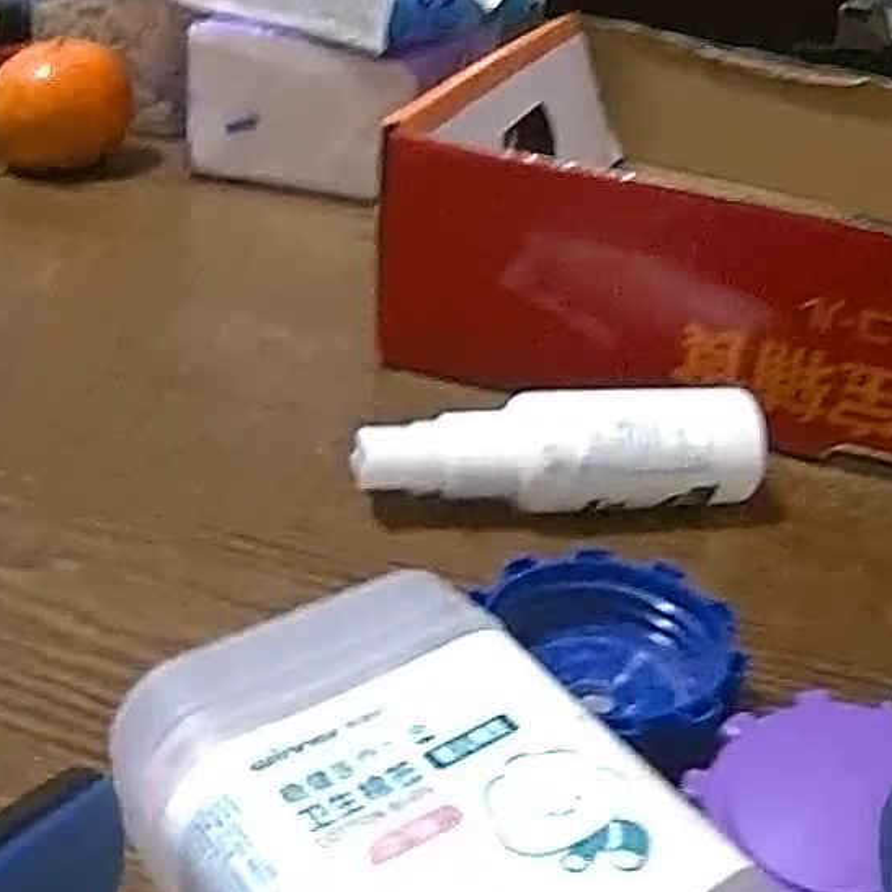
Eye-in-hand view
[request] If a reach ended at the white spray bottle @ (564, 450) instead of the purple cap @ (817, 822), which way must the arm go to fix it, right or left?
[reply] Right.
[request] If someone at the camera is told to take the leftmost of the two, which do they pick, the purple cap @ (817, 822) or the white spray bottle @ (564, 450)?
[reply] The white spray bottle.
[request] Cropping slivers off the image's upper edge, which object is lost sooner, the blue cap @ (621, 642) or the purple cap @ (817, 822)?
[reply] The blue cap.
